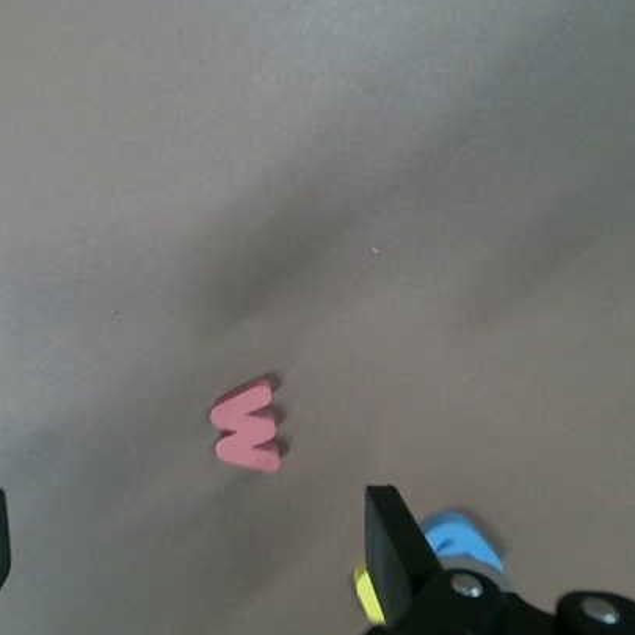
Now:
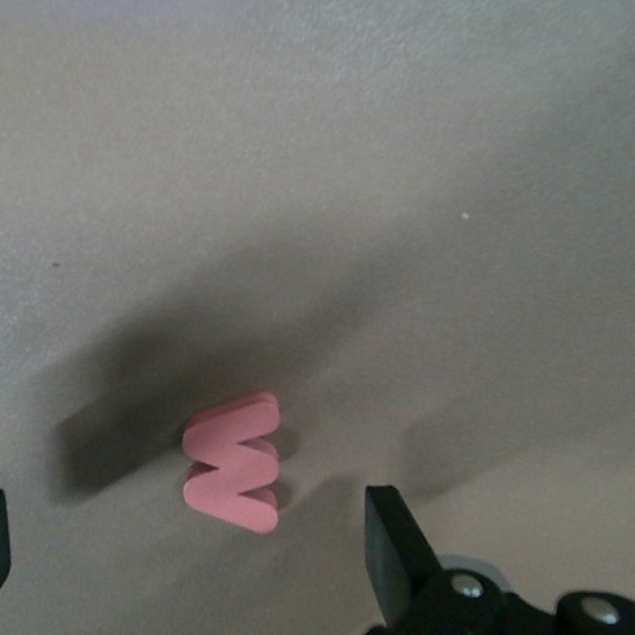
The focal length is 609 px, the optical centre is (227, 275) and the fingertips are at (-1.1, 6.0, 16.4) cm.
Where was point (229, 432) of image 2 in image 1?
[241, 407]
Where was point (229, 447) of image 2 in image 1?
[242, 417]
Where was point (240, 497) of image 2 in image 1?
[253, 450]
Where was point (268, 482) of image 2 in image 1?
[270, 438]
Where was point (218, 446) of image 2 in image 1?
[235, 416]
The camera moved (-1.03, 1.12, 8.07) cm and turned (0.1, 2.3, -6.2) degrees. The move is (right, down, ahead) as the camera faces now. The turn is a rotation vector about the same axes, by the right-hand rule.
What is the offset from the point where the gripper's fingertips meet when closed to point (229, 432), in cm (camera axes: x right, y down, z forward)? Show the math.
In image 1: (241, 407)
Lens distortion: small
Corrected for the turn = (241, 407) rotated by (-0.1, -2.3, 6.2) degrees = (202, 408)
Shift in x = 202 - 229 = -27 px
Pixels from centre = 202 - 227 = -25 px
Depth = (focal length · move right - pixels from centre · move ahead) / shift = (609 · (-1.03) - (-25) · 8.07) / (-27) = (-627.27 - (-201.75)) / (-27) = -425.52 / (-27) = 15.8 cm
Right of the camera = (x - centre x) · depth / focal length = (229 - 227) · 15.8 / 609 = 0.1 cm
Down from the camera = (y - centre y) · depth / focal length = (432 - 275) · 15.8 / 609 = 4.1 cm
From the fingertips = (right, down, depth) - fingertips = (0.1, 4.1, 15.8) - (-1.1, 6.0, 16.4) = (1.2, -1.9, -0.6) cm
If I closed now, would that point be between the fingertips? no
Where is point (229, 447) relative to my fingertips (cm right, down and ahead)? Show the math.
In image 1: (242, 417)
Lens distortion: small
Corrected for the turn = (242, 417) rotated by (-0.1, -2.3, 6.2) degrees = (202, 418)
Shift in y = 418 - 447 = -29 px
Pixels from centre = 418 - 275 = 143 px
Depth = (focal length · move down - pixels from centre · move ahead) / shift = (609 · 1.12 - 143 · 8.07) / (-29) = (682.08 - 1154.01) / (-29) = -471.93 / (-29) = 16.3 cm
Right of the camera = (x - centre x) · depth / focal length = (229 - 227) · 16.3 / 609 = 0.1 cm
Down from the camera = (y - centre y) · depth / focal length = (447 - 275) · 16.3 / 609 = 4.6 cm
From the fingertips = (right, down, depth) - fingertips = (0.1, 4.6, 16.3) - (-1.1, 6.0, 16.4) = (1.2, -1.4, -0.1) cm
If I closed now, would that point be between the fingertips? maybe
